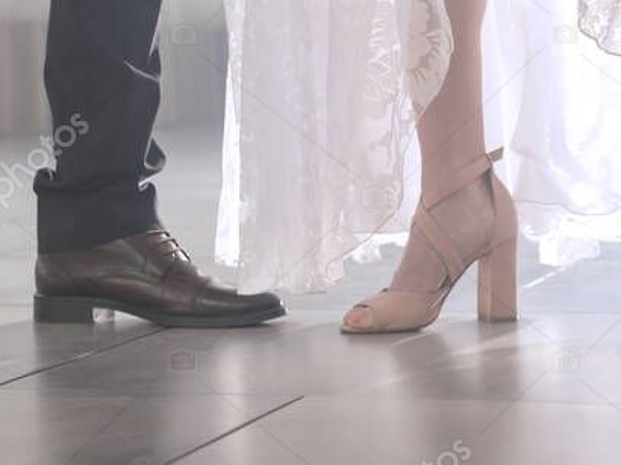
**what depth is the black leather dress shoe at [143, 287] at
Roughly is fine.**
It's 2.4 meters away.

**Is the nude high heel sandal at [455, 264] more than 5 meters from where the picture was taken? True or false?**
false

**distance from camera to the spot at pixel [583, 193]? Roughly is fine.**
Around 2.5 meters.

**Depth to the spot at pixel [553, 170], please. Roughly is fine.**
Maybe 2.5 meters.

